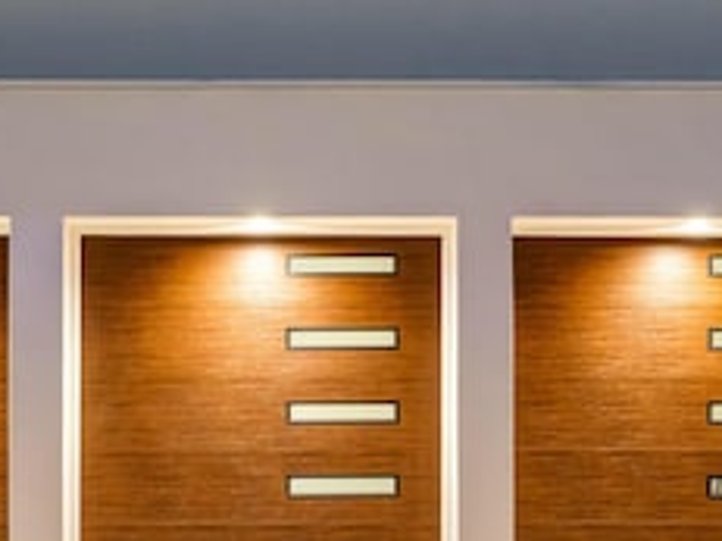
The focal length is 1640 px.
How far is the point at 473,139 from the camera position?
37.8 feet

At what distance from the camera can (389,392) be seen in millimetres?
12049

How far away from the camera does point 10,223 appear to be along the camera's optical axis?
446 inches

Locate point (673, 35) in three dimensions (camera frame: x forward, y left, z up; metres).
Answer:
(12.60, -2.36, 1.78)

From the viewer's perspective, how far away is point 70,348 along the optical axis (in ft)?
38.4

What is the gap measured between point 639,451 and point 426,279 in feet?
6.48

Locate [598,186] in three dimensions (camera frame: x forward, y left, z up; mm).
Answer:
(11577, -1649, 591)

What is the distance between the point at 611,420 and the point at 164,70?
4.19 meters

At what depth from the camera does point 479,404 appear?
37.6ft

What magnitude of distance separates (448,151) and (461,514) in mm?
2507

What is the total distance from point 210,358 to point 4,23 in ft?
9.77

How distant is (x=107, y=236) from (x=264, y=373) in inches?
59.9

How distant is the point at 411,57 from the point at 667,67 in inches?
76.5

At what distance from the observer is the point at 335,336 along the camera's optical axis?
39.5 ft

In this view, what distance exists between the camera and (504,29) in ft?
40.9

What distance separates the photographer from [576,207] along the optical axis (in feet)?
37.9

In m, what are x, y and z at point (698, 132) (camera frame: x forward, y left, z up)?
(11.64, -2.35, 0.96)

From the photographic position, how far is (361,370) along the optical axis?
12.0 meters
